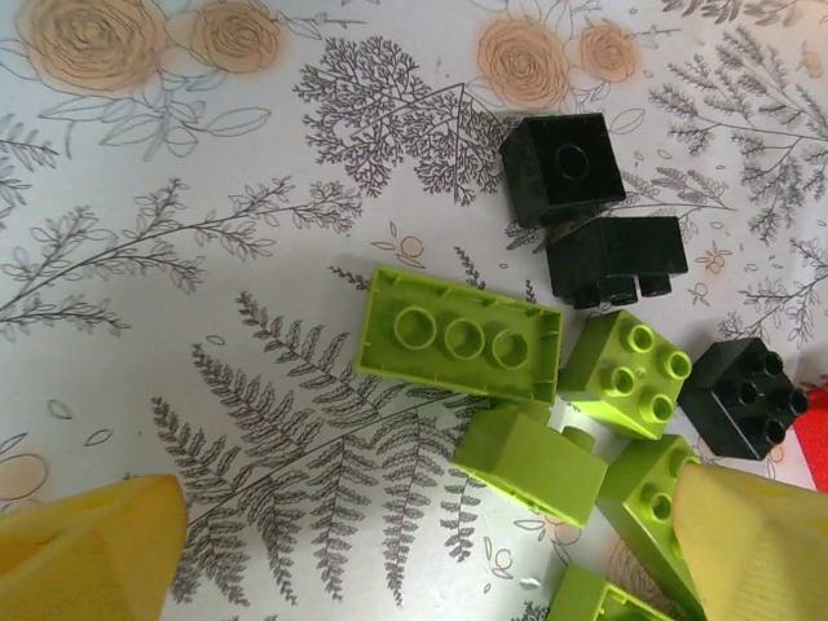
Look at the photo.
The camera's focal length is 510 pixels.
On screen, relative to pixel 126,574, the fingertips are higher.
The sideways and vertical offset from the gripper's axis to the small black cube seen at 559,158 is 44 mm right and 45 mm up.
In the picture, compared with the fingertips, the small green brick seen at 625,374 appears higher.
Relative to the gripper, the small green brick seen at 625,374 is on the right.
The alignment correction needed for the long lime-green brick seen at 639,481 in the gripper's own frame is 67 mm right and 45 mm down.
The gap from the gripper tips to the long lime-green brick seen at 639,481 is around 94 mm.
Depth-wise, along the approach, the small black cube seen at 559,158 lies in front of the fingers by 102 mm.
